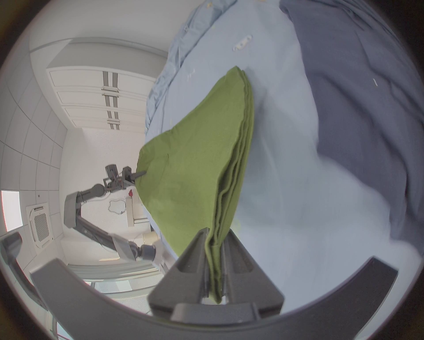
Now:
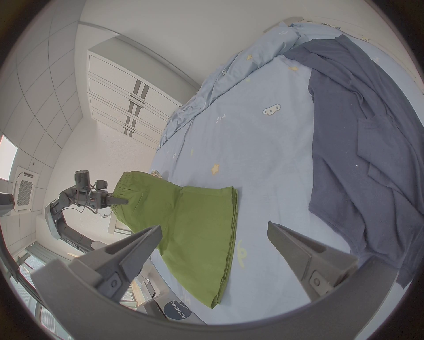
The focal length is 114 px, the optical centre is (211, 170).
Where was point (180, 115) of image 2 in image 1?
[156, 89]
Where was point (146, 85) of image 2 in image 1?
[114, 74]
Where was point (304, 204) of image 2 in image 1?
[310, 144]
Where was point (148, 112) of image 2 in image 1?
[126, 98]
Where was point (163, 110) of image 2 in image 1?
[140, 91]
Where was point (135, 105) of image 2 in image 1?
[110, 97]
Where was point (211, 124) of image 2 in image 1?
[184, 85]
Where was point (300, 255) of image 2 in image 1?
on the gripper
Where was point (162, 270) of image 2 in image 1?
[172, 251]
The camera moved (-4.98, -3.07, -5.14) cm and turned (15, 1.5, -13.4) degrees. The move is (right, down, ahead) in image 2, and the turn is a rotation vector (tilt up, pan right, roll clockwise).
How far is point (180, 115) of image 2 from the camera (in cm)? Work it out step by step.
Same point in image 1: (156, 89)
Lens distortion: too large to triangulate
Estimated depth ≈ 86.7 cm
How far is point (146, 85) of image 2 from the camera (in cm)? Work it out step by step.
Same point in image 1: (114, 74)
Lens distortion: too large to triangulate
Estimated depth ≈ 105.4 cm
